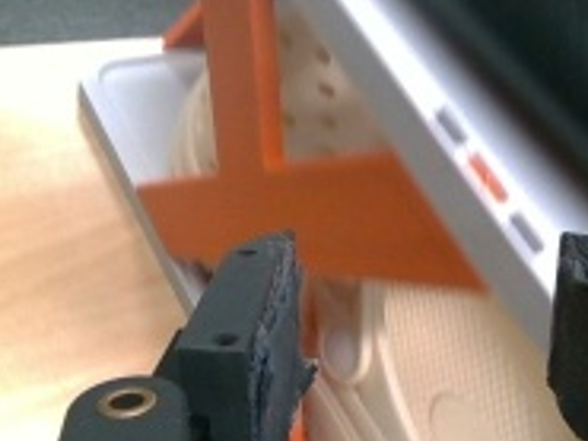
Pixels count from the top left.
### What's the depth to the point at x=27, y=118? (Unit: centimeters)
32.5 centimeters

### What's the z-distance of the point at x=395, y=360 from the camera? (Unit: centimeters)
25.2 centimeters

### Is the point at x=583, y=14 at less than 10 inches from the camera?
yes

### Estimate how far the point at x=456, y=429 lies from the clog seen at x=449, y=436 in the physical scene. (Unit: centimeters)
0.4 centimeters

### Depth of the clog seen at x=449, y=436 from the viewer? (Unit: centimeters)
23.6 centimeters

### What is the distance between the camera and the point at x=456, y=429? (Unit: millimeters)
239 millimeters

